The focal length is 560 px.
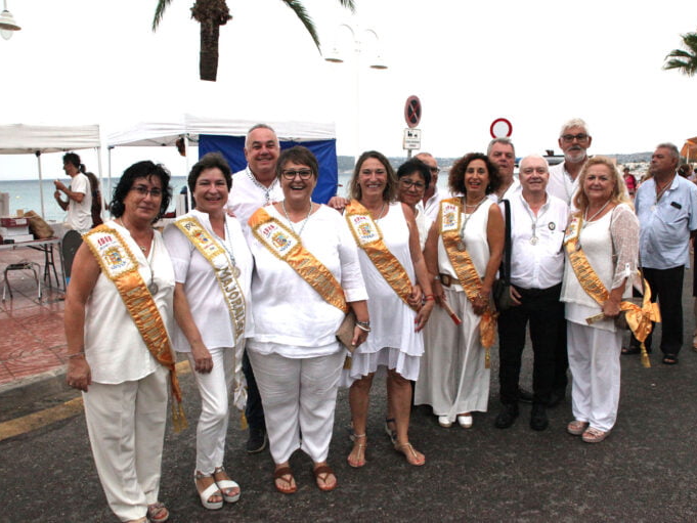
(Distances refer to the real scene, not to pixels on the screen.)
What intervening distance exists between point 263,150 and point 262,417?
167cm

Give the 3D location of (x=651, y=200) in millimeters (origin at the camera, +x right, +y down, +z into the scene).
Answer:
(2898, -588, 5379)

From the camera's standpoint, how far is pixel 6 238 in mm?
7287

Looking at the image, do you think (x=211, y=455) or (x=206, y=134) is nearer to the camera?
(x=211, y=455)

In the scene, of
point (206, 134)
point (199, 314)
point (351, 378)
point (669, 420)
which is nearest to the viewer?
point (199, 314)

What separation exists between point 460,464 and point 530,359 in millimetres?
2221

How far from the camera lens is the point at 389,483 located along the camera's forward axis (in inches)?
121

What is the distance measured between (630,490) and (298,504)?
1.75m

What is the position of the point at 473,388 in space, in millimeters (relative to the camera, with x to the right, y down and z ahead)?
(860, 873, 3856)

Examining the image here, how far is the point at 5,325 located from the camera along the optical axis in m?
6.11

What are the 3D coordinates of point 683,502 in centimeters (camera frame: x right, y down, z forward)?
(169, 122, 284)

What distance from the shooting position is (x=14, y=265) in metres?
7.65

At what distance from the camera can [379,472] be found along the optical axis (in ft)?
10.5

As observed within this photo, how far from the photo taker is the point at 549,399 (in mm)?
3866

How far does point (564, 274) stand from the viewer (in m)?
3.68

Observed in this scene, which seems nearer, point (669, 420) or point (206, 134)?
point (669, 420)

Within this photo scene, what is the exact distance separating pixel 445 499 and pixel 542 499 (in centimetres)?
50

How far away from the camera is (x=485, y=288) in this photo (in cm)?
363

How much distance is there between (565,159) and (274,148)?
238cm

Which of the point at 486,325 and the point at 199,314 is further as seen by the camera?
the point at 486,325

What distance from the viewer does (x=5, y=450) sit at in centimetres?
347

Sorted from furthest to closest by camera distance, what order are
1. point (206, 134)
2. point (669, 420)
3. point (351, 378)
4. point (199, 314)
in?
point (206, 134) → point (669, 420) → point (351, 378) → point (199, 314)

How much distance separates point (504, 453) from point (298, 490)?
1.28 meters
